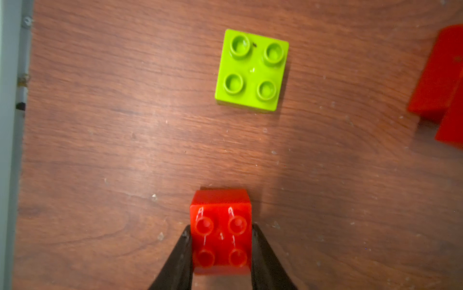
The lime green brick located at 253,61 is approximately 3.1 centimeters in width.
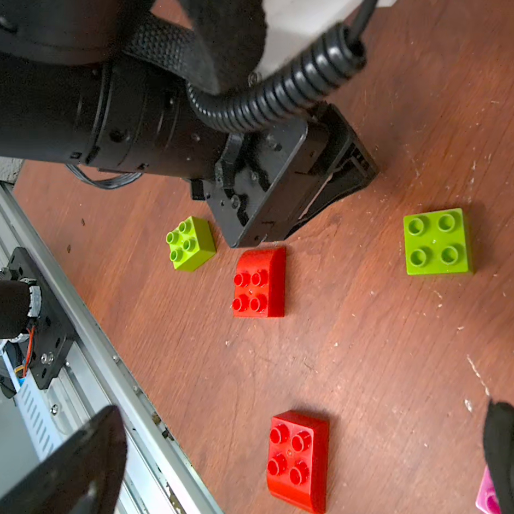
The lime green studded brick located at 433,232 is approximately 3.2 centimeters in width.
